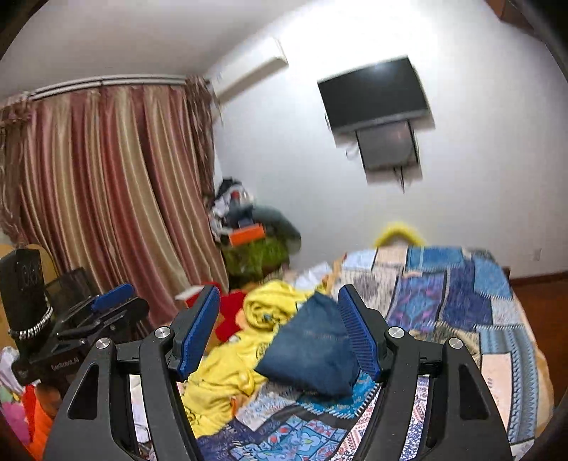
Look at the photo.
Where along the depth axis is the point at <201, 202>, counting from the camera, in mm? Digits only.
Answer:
1983
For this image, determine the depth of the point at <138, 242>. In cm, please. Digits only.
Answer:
147.9
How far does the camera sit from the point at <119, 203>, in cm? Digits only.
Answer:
138.6
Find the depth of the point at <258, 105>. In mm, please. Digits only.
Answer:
1755
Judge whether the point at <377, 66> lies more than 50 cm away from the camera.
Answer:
Yes.
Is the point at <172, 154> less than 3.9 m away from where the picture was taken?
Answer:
Yes.
